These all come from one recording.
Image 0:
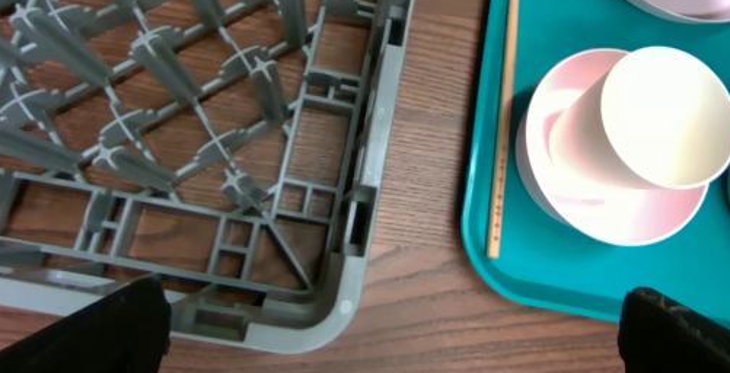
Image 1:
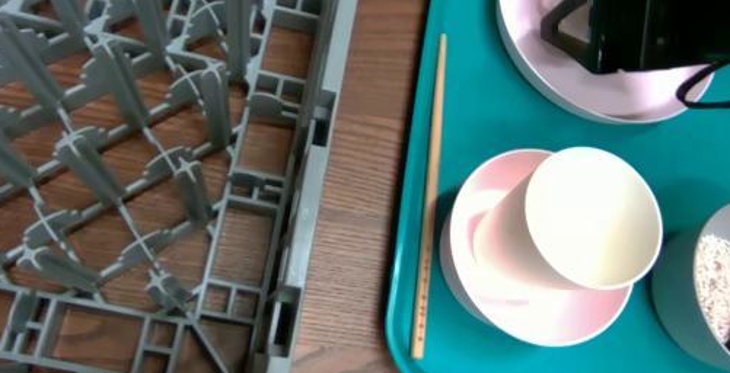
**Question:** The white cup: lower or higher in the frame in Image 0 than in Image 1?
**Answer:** higher

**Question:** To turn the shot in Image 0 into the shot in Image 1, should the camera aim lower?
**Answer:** no

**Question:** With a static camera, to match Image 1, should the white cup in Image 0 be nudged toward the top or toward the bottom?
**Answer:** toward the bottom

